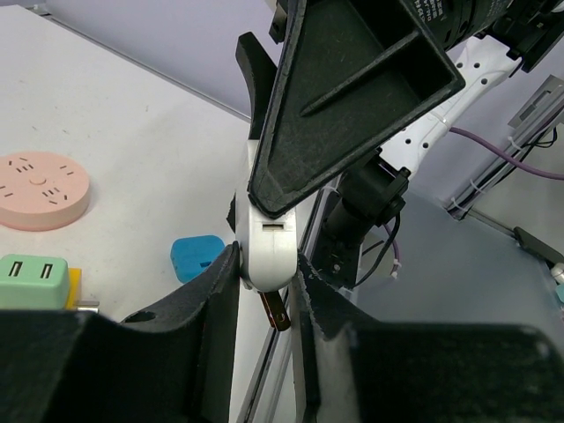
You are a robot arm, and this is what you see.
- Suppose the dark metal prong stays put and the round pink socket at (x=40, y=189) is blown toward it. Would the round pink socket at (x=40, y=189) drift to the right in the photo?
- Yes.
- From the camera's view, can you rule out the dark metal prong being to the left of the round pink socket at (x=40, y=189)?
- Yes.
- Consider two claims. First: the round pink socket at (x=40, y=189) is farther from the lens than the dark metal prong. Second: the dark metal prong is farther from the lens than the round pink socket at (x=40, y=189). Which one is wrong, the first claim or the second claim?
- The second claim.
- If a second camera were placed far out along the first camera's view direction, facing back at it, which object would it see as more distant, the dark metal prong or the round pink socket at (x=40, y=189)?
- The dark metal prong.
